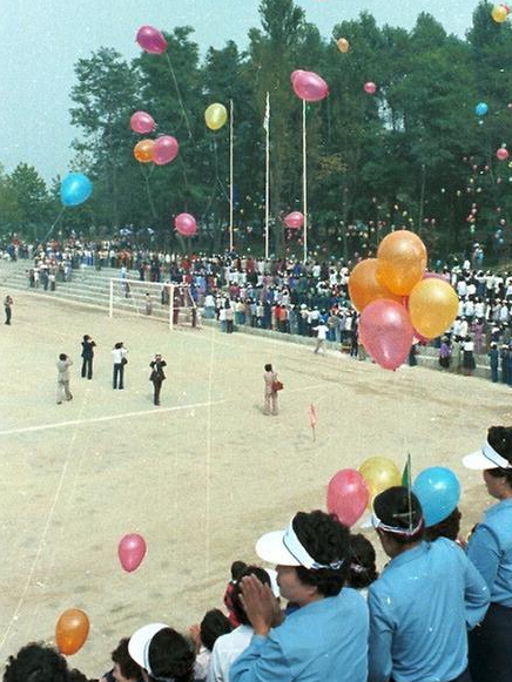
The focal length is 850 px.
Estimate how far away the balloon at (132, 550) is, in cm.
660.5
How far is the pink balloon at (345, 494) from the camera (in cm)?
543.8
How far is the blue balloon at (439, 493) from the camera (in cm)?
349.6
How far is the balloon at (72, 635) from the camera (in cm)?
526.6
